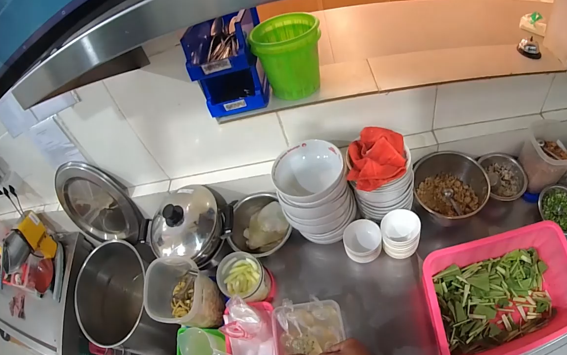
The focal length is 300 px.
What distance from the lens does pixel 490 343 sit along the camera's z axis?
0.515 m

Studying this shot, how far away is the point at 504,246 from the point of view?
1.972ft

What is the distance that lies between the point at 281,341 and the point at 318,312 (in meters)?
0.122

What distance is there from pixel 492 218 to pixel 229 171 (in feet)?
2.717

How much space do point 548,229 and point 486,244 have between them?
178 mm

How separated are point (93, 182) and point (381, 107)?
3.304 feet

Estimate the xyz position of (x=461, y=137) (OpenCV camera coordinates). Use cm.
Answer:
(49.3, -11.1, 73.1)

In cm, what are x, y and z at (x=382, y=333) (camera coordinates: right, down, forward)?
(22.6, 40.0, 66.0)

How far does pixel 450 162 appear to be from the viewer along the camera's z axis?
2.560 feet

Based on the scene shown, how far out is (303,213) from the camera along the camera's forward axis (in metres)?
0.712

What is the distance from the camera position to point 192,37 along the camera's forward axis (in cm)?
66.8

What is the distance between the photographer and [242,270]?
2.590 feet

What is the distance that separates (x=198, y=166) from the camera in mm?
908

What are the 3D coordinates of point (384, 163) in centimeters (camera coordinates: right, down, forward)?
(23.3, -3.3, 66.9)

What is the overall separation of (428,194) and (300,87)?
46.8 centimetres

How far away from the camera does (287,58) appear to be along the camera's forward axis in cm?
59.6

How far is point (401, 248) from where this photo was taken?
679mm
